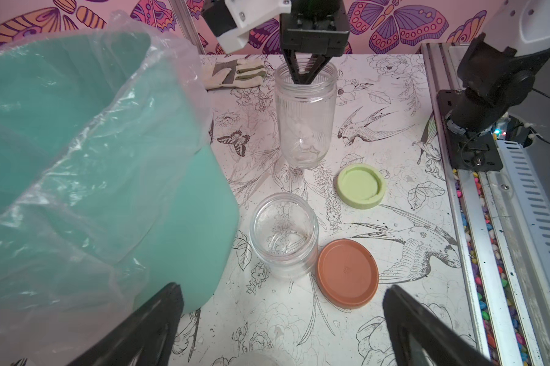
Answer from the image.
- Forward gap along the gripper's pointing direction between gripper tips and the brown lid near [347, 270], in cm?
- ~13.5cm
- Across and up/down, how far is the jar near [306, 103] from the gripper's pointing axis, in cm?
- right 2.9cm, up 5.1cm
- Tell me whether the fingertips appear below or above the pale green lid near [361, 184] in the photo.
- below
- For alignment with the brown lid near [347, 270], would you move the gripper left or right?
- right
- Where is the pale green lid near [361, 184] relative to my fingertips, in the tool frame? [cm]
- right 13.6cm, down 8.3cm, forward 25.5cm
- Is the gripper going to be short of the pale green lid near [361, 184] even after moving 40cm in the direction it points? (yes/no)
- no
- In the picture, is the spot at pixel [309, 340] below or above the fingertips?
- below
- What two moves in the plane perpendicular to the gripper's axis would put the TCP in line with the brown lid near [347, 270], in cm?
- right 8.6cm, down 14.1cm
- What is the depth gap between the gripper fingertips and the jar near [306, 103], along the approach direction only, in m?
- ~0.207m
